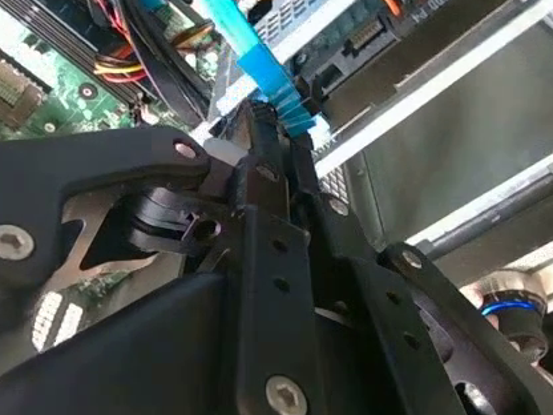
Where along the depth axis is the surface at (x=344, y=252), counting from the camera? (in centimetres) 11.3
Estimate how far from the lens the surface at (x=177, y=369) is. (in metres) 0.068
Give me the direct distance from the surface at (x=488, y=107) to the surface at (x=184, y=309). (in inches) 7.9
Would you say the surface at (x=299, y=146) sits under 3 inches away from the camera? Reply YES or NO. NO
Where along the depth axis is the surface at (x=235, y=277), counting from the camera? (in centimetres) 8.4
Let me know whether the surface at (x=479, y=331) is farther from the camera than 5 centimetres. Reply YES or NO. YES
